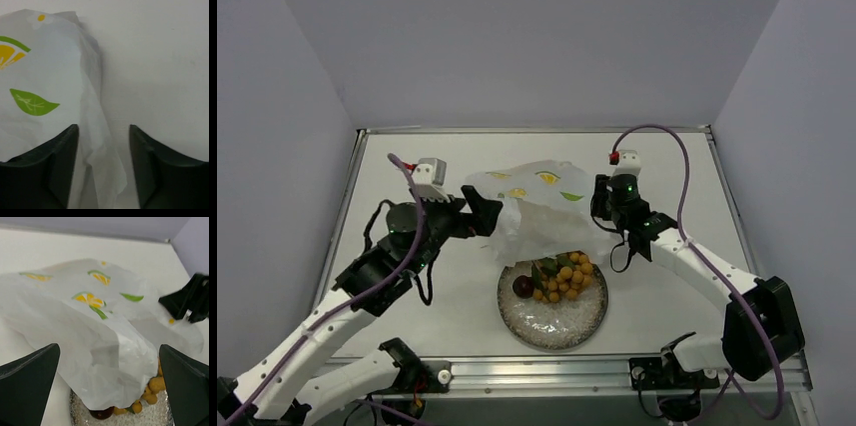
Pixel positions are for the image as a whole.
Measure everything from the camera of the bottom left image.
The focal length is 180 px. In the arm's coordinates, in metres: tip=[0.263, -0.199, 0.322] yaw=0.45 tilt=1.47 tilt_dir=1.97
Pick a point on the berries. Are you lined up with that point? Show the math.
Berries: pixel (153, 386)
Spot straight below the gripper: (57, 401)
Offset right in the picture ≈ 0.174 m
Offset up in the picture ≈ 0.027 m
Picture right, in the arm's axes = (cos(yaw), sin(yaw)) = (cos(0.45), sin(0.45)) = (0.900, 0.435)
Picture up, in the arm's axes = (-sin(yaw), cos(yaw)) = (-0.435, 0.900)
Move = offset right × picture right + offset up × picture up = 0.174 × (0.900, 0.435) + 0.027 × (-0.435, 0.900) = (0.145, 0.100) m
New position = tip + move = (0.263, -0.199) + (0.145, 0.100) = (0.408, -0.099) m
Length of the move = √(0.145² + 0.100²) = 0.176 m
Lined up (within 0.02 m)? 0.176 ≥ 0.02, so no
